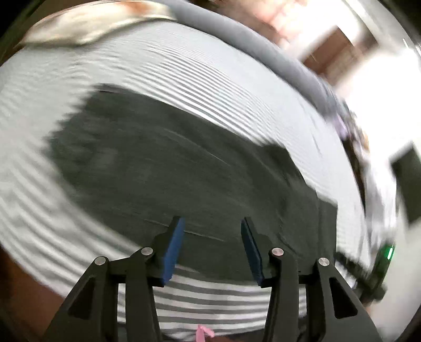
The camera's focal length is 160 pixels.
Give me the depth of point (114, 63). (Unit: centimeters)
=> It's about 23.0cm away.
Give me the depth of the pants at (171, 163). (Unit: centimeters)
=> It's about 19.6cm away.
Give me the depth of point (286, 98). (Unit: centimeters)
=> It's about 60.5cm away.
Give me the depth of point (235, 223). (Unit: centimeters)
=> It's about 20.9cm away.
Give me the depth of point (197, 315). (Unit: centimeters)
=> It's about 14.3cm away.
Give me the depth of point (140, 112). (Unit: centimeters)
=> It's about 19.7cm away.
